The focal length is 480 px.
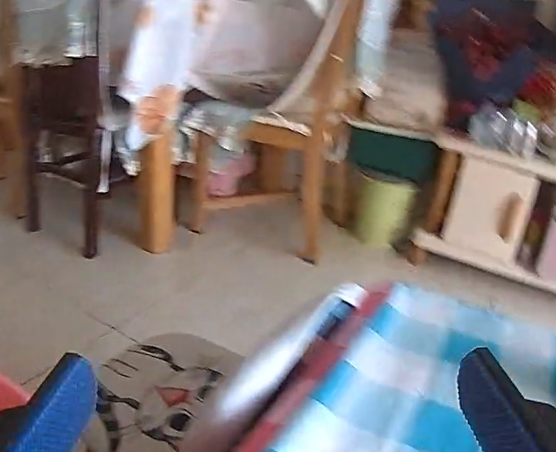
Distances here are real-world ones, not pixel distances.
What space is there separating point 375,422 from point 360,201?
1.392 metres

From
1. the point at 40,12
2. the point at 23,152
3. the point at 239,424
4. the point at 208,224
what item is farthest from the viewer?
the point at 208,224

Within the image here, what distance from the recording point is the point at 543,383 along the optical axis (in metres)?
0.366

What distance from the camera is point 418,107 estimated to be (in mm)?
1529

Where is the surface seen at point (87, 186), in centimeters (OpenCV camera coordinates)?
(-56.2, -11.7, 132.3)

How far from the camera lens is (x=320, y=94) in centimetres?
132.7

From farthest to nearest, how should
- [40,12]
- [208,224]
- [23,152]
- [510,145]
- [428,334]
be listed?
[208,224]
[23,152]
[510,145]
[40,12]
[428,334]

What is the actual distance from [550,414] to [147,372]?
1.972 ft

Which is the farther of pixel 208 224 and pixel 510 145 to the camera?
pixel 208 224

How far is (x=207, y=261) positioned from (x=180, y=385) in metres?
0.880

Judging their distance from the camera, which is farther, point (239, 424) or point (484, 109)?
point (484, 109)

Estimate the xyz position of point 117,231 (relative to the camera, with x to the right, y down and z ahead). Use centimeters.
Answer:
(-55.6, 1.7, 158.6)

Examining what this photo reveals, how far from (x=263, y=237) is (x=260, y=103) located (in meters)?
0.469

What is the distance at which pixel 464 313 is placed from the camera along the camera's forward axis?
469 mm

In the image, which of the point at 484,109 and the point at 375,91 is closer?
the point at 484,109

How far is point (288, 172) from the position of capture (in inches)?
80.07

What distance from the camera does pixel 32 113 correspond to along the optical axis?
1.377 m

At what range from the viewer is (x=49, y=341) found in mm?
1028

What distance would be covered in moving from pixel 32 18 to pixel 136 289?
827mm

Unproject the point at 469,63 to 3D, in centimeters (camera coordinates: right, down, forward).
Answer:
(58.2, -49.5, 130.7)

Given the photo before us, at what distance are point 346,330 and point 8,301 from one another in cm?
109.7

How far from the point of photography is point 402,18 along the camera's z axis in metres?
1.601

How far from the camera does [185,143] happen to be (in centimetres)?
151.5
